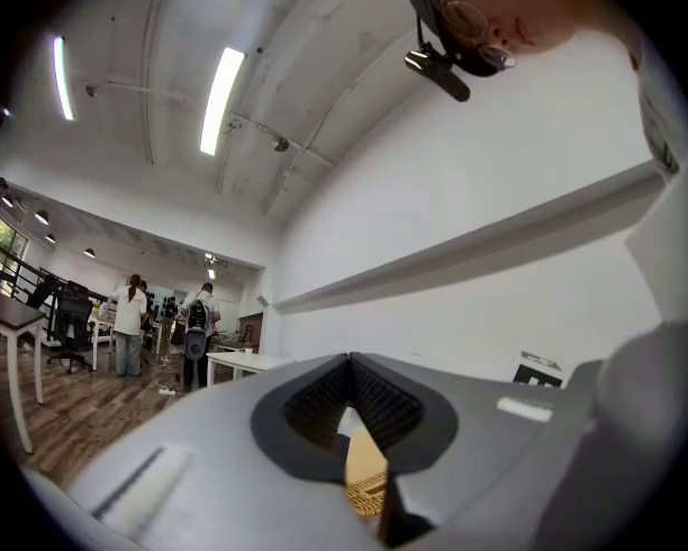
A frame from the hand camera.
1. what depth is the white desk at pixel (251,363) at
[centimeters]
That's 140.6 centimeters.
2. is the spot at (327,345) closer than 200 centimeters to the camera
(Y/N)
Y
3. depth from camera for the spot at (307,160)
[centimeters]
187.0 centimeters or so.
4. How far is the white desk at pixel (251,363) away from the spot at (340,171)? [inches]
~88.5 inches
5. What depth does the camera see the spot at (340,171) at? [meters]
About 1.759 meters from the camera.
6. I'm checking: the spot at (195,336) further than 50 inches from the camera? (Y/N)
Y
